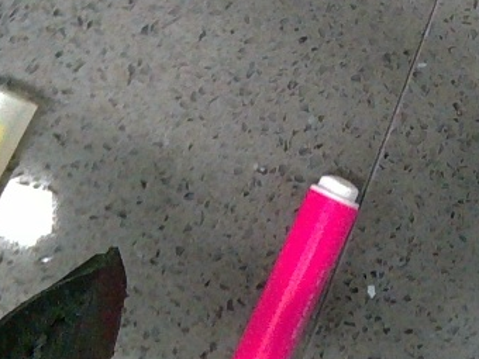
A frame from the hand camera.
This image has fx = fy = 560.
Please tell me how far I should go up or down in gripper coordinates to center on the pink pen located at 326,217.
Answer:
down 22 mm
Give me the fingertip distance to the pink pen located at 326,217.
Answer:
roughly 54 mm
